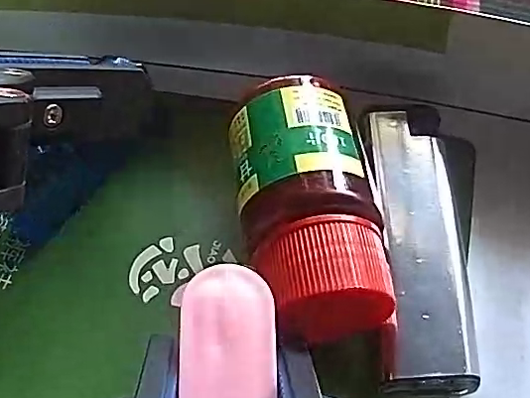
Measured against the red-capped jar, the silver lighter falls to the right in the image.
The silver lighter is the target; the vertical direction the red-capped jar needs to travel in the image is down.
